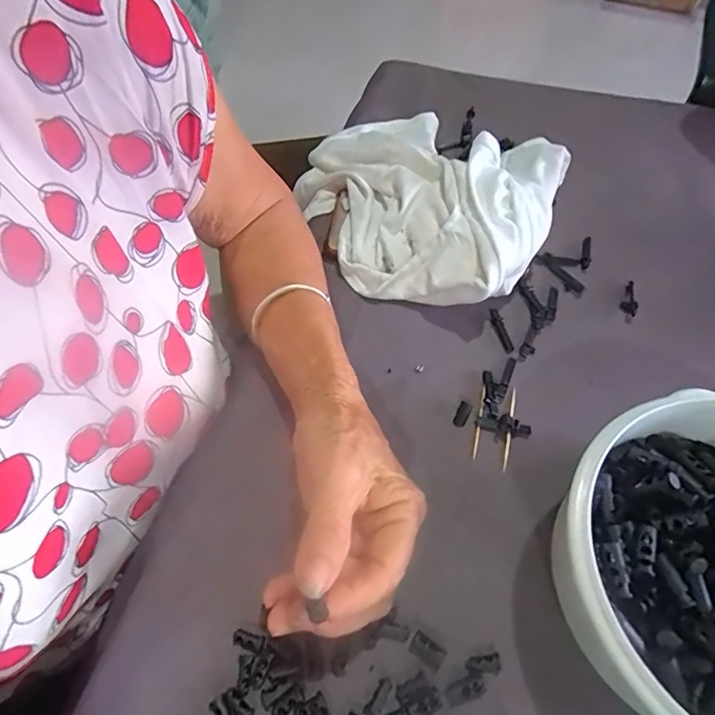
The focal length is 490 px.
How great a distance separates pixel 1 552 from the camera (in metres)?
0.21

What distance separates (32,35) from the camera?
0.18 m

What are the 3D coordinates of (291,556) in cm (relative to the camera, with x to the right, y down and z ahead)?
(-3.8, 11.4, 28.2)

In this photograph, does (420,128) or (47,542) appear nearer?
(47,542)

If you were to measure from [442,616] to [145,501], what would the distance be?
0.611 ft

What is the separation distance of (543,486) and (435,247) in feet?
0.59

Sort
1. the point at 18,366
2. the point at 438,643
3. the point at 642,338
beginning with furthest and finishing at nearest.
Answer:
the point at 642,338 > the point at 438,643 > the point at 18,366

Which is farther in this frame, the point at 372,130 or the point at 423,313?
the point at 372,130

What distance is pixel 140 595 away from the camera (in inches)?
10.97

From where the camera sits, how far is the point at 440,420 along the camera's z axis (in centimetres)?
33.3

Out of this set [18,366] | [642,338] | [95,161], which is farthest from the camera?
[642,338]

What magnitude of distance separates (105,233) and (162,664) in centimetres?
22.3

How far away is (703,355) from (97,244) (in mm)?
386

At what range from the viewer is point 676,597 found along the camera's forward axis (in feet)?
0.76

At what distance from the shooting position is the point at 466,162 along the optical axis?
39.2 centimetres

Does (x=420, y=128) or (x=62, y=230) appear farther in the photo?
(x=420, y=128)

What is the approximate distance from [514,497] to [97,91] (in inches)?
12.00

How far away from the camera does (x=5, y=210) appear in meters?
0.18

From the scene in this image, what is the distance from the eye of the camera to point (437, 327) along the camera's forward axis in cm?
37.2

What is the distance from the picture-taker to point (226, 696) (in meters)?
0.25

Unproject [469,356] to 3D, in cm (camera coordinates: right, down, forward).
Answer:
(8.2, -0.1, 35.7)

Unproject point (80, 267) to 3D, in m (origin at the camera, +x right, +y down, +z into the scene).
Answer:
(-0.120, -0.039, 0.213)
